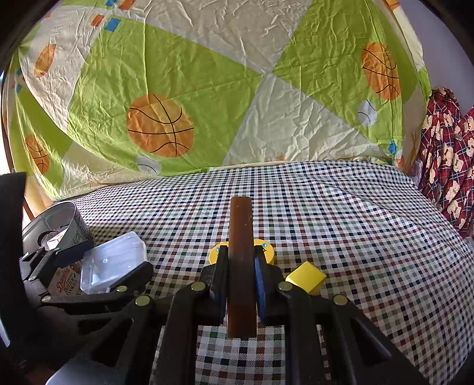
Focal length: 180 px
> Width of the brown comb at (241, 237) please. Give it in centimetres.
The brown comb at (241, 237): about 1.5 cm.
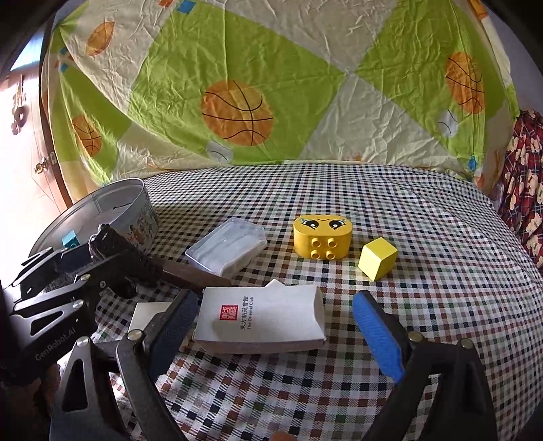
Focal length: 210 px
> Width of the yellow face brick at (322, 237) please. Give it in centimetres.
The yellow face brick at (322, 237): about 6.0 cm.
